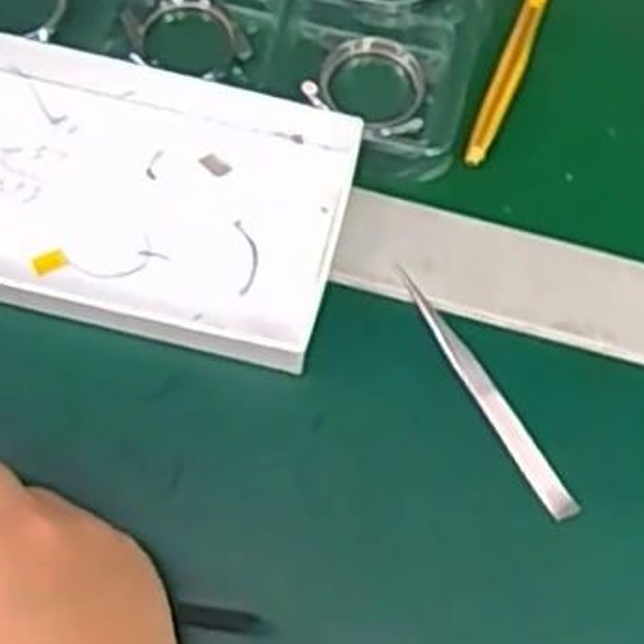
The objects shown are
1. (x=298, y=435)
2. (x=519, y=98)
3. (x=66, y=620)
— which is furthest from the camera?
(x=519, y=98)

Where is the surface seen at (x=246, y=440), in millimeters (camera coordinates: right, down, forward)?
(-28, 43, 420)

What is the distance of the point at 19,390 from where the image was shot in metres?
0.425

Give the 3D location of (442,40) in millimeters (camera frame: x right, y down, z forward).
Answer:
(50, -118, 483)

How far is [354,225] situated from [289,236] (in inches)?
1.01

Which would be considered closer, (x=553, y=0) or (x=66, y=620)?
(x=66, y=620)

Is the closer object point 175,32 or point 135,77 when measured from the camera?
point 135,77

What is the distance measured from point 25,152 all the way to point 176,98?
6.3 centimetres

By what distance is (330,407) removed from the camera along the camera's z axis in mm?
423

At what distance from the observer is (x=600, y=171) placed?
1.568 ft

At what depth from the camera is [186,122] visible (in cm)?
45.6

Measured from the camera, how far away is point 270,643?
40.3 centimetres

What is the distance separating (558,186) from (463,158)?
0.042 m

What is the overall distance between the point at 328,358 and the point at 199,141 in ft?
0.334

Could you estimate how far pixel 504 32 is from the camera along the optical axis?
48.9 cm

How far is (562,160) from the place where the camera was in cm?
47.7

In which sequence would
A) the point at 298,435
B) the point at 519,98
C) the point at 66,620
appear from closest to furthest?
the point at 66,620 < the point at 298,435 < the point at 519,98

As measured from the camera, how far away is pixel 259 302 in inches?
17.19

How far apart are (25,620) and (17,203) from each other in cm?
17.9

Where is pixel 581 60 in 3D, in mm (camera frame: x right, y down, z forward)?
(110, -111, 491)

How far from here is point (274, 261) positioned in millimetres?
444

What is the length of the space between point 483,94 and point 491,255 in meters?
0.073

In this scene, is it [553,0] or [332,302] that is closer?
[332,302]
